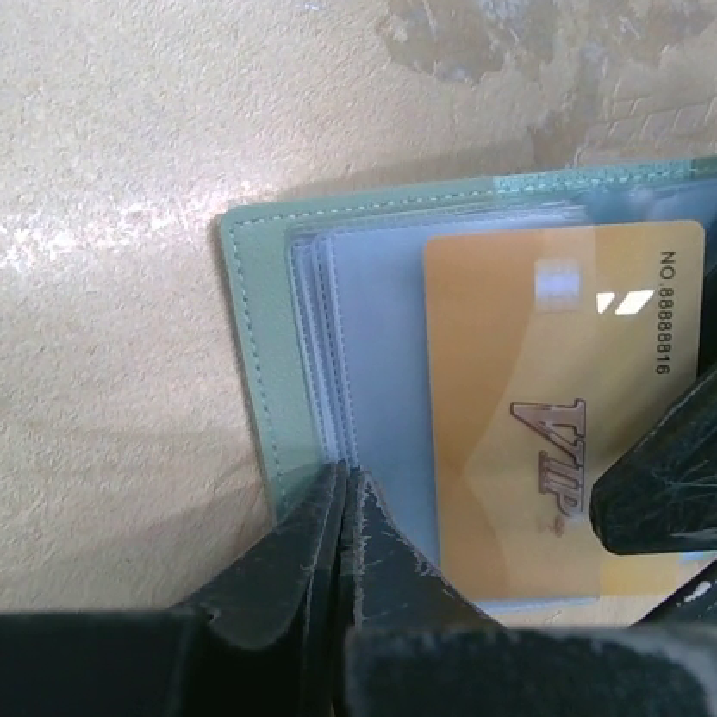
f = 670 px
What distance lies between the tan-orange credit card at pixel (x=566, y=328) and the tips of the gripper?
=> Approx. 5.7 centimeters.
